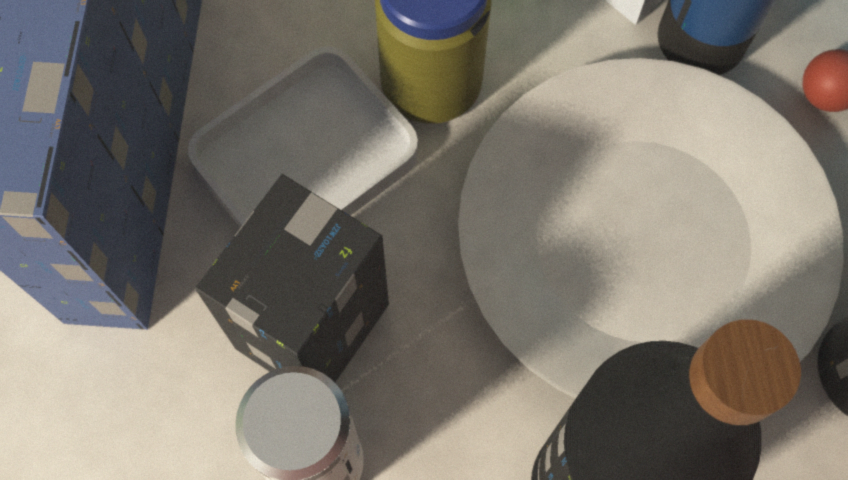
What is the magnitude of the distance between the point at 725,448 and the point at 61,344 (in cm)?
41.3

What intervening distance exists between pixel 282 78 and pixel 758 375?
42.6cm

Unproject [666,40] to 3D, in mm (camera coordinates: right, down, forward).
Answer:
(159, -131, 691)

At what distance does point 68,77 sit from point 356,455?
235mm

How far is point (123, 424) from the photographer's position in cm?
61.8

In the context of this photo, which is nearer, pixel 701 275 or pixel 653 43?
pixel 701 275

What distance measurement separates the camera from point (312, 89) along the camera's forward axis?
0.690m

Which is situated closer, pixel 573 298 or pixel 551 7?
pixel 573 298

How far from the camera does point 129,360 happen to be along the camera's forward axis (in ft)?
2.069

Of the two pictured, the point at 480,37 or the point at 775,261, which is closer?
the point at 480,37

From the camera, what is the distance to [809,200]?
25.48 inches

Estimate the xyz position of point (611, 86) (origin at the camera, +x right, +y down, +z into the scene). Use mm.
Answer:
(120, -98, 675)

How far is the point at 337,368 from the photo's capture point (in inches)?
23.95

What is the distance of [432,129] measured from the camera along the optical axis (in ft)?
2.242

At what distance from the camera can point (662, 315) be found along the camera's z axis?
0.637 meters

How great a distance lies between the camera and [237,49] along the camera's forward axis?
70.3 centimetres

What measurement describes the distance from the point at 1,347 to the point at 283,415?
0.788ft
